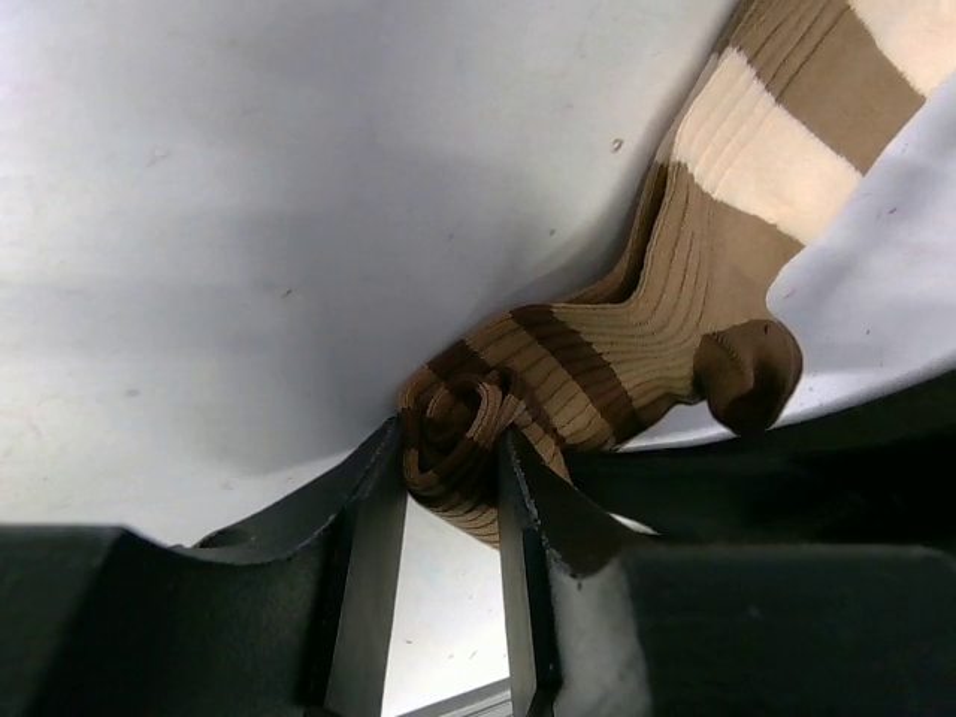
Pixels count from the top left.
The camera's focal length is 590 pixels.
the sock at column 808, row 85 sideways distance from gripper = Right by 8 cm
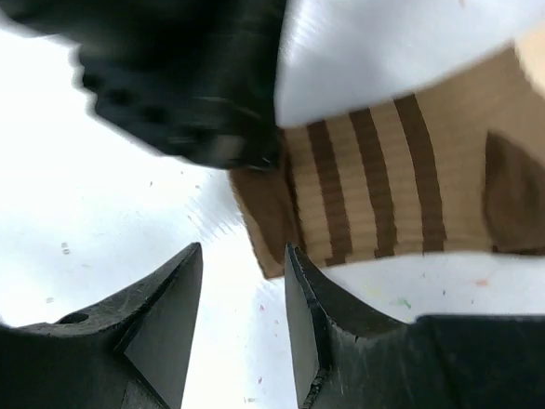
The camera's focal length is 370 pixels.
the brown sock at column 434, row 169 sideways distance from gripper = Right by 10 cm
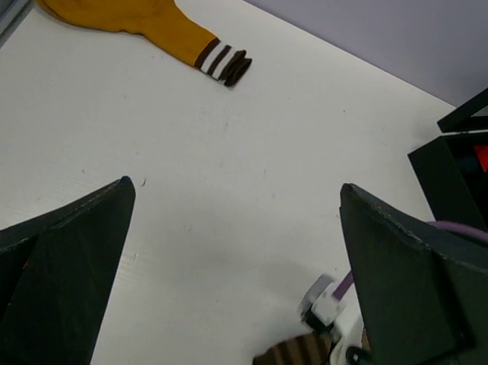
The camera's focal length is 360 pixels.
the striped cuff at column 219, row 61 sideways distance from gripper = Left by 5 cm
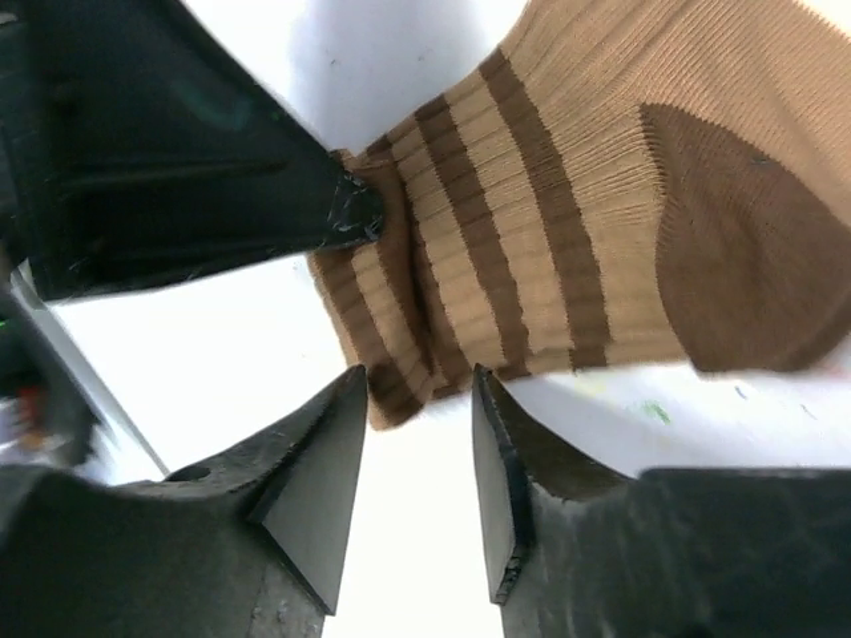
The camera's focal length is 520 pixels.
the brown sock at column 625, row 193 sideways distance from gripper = Right by 5 cm
